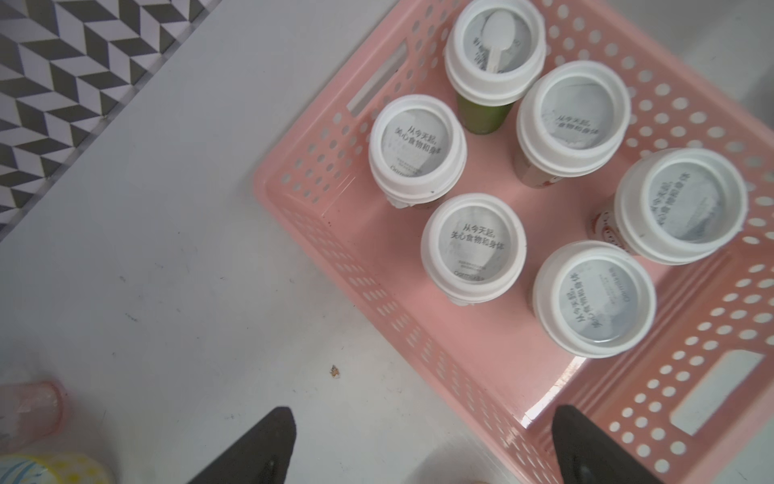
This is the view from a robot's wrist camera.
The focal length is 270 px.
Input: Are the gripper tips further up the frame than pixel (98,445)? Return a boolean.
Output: True
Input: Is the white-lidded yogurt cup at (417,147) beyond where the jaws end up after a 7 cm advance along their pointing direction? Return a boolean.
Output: True
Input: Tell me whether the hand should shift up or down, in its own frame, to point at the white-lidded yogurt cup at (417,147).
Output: Up
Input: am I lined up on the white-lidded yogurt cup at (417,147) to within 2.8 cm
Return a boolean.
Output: False
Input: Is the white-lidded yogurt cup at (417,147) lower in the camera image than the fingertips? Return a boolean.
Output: False
